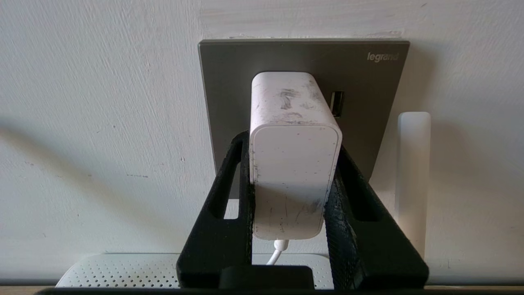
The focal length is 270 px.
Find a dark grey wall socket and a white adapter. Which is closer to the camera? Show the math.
Dark grey wall socket: at (353, 66), depth ≈ 11.6 cm
White adapter: at (295, 134), depth ≈ 8.8 cm
Comparison: 8.8 < 11.6
Answer: white adapter
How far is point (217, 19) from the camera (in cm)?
11.4
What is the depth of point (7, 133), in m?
0.15
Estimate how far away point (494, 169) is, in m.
0.16
